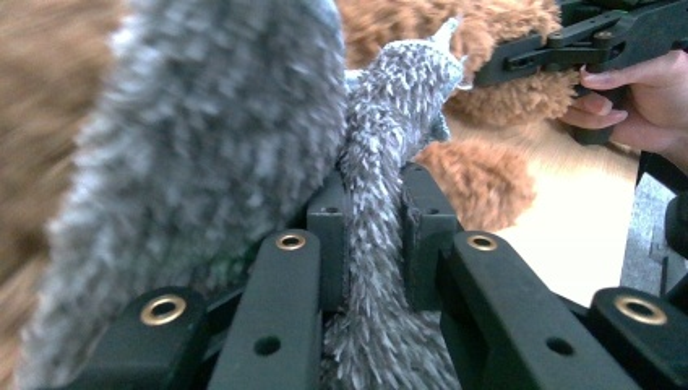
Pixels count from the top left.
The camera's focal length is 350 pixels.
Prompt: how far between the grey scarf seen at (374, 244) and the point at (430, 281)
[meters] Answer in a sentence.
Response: The straight-line distance between the grey scarf seen at (374, 244) and the point at (430, 281) is 0.016 meters.

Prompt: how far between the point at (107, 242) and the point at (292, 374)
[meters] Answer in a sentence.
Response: The straight-line distance between the point at (107, 242) and the point at (292, 374) is 0.062 meters.

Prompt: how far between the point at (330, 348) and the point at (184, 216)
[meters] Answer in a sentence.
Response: The straight-line distance between the point at (330, 348) and the point at (184, 216) is 0.049 meters.

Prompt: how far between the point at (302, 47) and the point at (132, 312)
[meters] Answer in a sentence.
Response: The straight-line distance between the point at (302, 47) and the point at (132, 312) is 0.074 meters.

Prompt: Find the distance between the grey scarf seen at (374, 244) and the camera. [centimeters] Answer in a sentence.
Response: The grey scarf seen at (374, 244) has a depth from the camera of 8.7 centimeters.

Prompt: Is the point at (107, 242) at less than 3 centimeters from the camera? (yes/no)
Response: no

